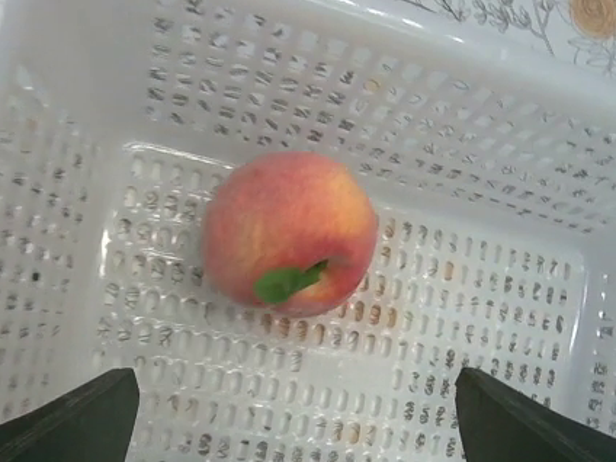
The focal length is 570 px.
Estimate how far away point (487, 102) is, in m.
0.222
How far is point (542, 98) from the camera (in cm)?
21.2
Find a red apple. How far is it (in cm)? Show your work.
Position in the image: (291, 221)
Edge pixels: (207, 213), (371, 249)
Apparent span = √((371 - 207)² + (249 - 213)²) = 168 px
Real span ≈ 7.0 cm
Depth = focal length × real span / apparent span = 570 × 7.0 / 168 = 23.8 cm
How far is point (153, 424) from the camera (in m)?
0.276
